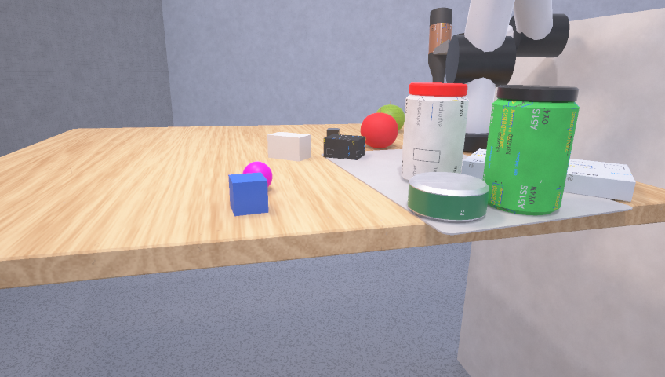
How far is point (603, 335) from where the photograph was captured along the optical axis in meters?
0.929

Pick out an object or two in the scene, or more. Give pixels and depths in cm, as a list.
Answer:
- bottle [437,38]: 106.4 cm
- cube [248,193]: 41.8 cm
- jar [530,147]: 40.7 cm

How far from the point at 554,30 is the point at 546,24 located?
0.144ft

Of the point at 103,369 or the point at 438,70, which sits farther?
the point at 103,369

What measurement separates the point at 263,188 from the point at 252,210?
0.027 m

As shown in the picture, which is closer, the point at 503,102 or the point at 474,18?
the point at 503,102

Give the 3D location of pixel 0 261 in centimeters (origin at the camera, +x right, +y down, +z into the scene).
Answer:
(-26.9, 5.9, 32.0)

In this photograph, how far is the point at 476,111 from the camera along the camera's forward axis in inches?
30.12

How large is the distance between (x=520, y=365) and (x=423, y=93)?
42.38 inches

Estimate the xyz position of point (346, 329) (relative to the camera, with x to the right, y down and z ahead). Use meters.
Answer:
(0.061, 0.621, 1.740)

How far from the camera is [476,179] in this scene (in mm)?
438

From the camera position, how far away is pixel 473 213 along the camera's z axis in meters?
0.401

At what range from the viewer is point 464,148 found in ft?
2.509

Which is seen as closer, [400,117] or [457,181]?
[457,181]

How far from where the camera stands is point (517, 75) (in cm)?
115.6

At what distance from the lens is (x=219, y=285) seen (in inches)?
81.81

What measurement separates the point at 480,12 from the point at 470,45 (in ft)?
0.191

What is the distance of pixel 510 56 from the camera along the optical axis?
0.725m
